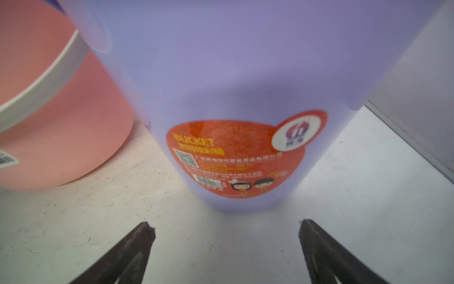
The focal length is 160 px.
Q1. fingertips—the purple bucket at <246, 73> distance? In cm, please. No need to be exact. Number only.
A1. 8

Q2. fingertips—the orange label at <236, 157> distance? In cm, please. No need to be exact. Number only.
A2. 5

